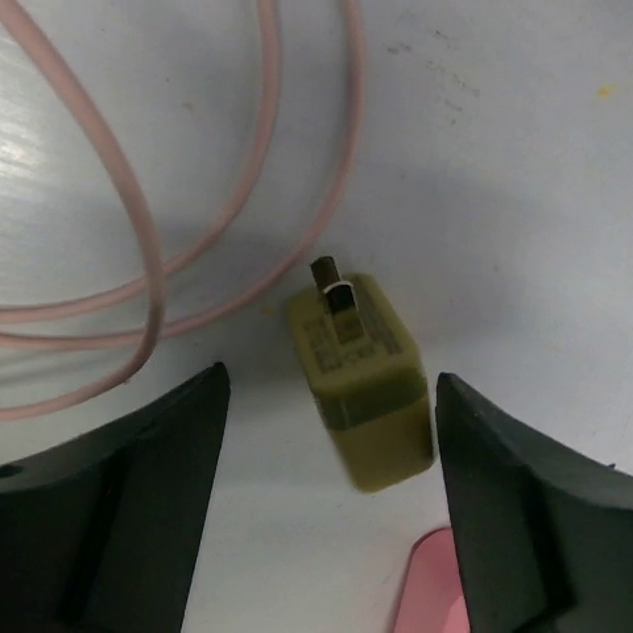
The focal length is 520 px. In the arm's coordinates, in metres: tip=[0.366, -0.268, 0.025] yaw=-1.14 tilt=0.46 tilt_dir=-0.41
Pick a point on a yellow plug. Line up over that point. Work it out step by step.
Yellow plug: at (358, 352)
Going straight down, the gripper lands at: (331, 381)
Error right in the image ≈ 0.001 m
Error up in the image ≈ 0.025 m
Image right, in the arm's axes = (cos(yaw), sin(yaw)) = (cos(-1.14), sin(-1.14)) = (0.418, -0.909)
Image up, in the arm's axes = (-sin(yaw), cos(yaw)) = (0.909, 0.418)
Move = error right * image right + error up * image up = 0.001 * (0.418, -0.909) + 0.025 * (0.909, 0.418) = (0.023, 0.010) m
Goal = tip + move = (0.366, -0.268) + (0.023, 0.010) = (0.389, -0.258) m
Distance to move = sqrt(0.023^2 + 0.010^2) = 0.025 m
Lined up before moving (within 0.02 m)? 0.025 >= 0.02, so no
